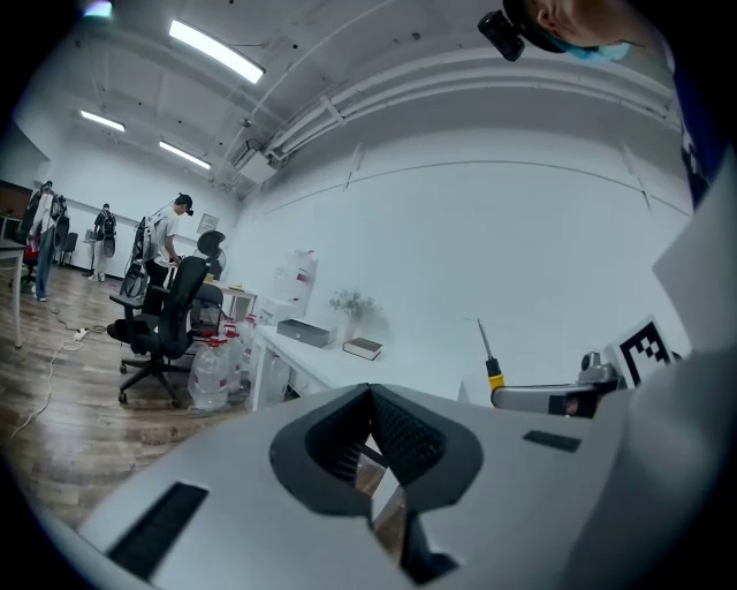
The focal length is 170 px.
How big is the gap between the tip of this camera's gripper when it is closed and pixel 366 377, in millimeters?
527

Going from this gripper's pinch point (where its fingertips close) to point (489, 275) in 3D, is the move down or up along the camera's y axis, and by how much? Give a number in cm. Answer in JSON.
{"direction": "up", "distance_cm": 16.9}

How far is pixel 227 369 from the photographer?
3.406 feet

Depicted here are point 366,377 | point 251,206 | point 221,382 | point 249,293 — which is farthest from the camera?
point 251,206

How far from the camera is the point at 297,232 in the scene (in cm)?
189.6

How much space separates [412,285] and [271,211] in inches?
109.48

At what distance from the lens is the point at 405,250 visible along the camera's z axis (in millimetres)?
1116

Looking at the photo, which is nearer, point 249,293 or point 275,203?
point 249,293

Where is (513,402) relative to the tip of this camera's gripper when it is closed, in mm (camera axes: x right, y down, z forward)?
(143, 57, 23)

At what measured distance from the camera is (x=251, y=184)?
336.5cm

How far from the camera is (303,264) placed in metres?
1.486

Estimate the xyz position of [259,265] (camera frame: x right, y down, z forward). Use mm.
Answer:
(-1616, -478, 2341)

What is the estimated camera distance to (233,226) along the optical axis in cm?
400.9

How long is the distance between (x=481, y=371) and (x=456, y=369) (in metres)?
0.134

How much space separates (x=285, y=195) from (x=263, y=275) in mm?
1343

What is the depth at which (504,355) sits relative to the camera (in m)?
0.720

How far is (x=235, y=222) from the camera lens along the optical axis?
3990 millimetres

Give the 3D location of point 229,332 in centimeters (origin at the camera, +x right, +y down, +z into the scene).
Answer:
(-114.0, 29.0, 120.5)

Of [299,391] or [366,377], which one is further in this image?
[299,391]

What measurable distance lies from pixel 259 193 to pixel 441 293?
432.8 cm

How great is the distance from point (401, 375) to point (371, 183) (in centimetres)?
153.2

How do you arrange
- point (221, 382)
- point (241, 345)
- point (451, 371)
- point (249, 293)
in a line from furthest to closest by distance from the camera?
point (249, 293)
point (241, 345)
point (221, 382)
point (451, 371)

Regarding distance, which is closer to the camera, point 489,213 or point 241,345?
point 489,213

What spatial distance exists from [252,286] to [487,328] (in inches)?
112.26

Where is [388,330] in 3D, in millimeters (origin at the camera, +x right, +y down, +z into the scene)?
(133, 208, 1088)

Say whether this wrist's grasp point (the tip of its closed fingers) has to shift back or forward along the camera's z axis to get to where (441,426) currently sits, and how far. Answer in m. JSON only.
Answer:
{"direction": "back", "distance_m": 0.056}

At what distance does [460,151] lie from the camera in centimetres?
100.2
